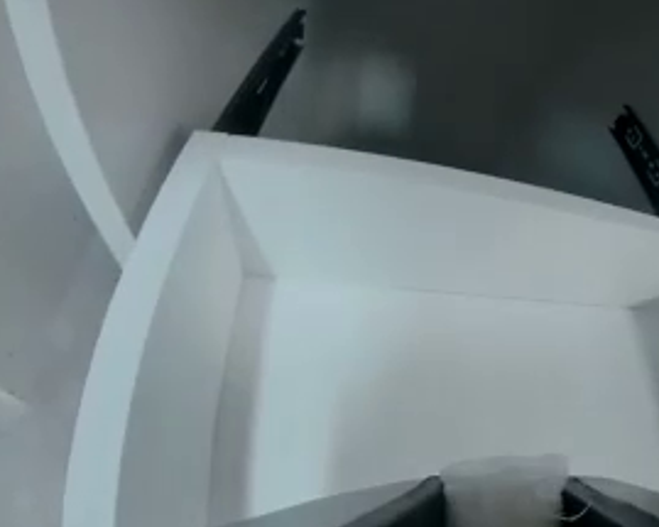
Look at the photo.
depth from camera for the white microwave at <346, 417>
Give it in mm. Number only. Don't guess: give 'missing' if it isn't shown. missing
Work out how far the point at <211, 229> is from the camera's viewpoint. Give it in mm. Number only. 149
